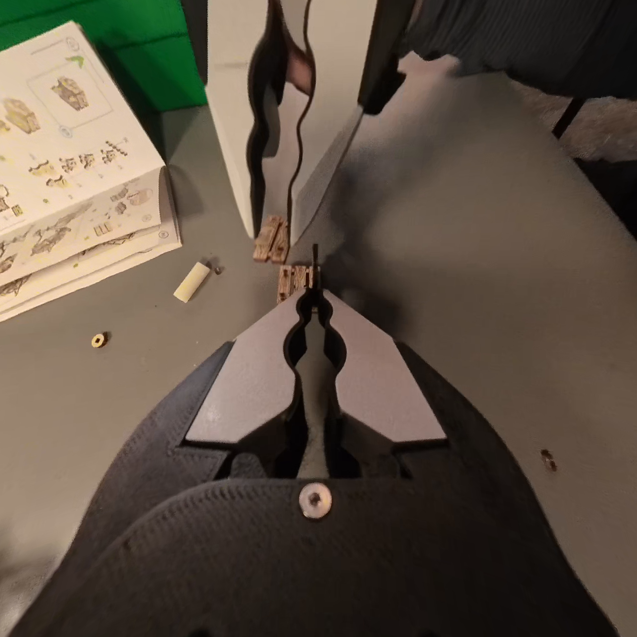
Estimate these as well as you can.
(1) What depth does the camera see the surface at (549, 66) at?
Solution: About 188 millimeters.
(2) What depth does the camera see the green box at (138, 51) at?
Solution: About 206 millimeters.
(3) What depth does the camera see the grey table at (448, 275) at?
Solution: About 157 millimeters.
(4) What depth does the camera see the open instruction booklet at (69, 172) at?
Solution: About 216 millimeters.
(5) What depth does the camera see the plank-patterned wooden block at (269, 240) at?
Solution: About 139 millimeters.
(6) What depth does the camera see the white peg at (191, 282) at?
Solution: About 176 millimeters.
